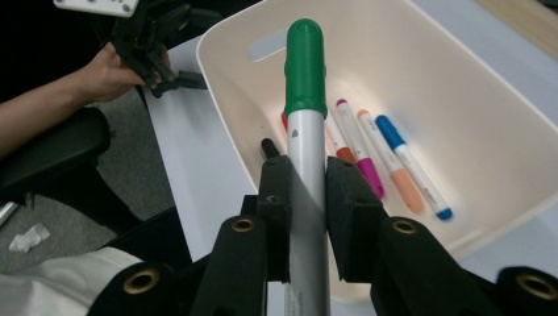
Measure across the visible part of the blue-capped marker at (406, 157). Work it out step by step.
Real span ≈ 13.2 cm
Endpoints: (378, 116), (447, 218)
Span in pixels = √((447 − 378)² + (218 − 116)²) = 123 px
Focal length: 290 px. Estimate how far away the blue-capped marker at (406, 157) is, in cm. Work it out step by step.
Distance from the camera = focal length × real span / span in pixels = 290 × 13.2 / 123 = 31.1 cm
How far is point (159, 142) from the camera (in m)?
0.398
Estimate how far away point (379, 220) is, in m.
0.072
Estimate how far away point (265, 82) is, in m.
0.342
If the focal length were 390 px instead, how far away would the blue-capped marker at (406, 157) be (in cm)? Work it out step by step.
Distance from the camera = focal length × real span / span in pixels = 390 × 13.2 / 123 = 41.9 cm
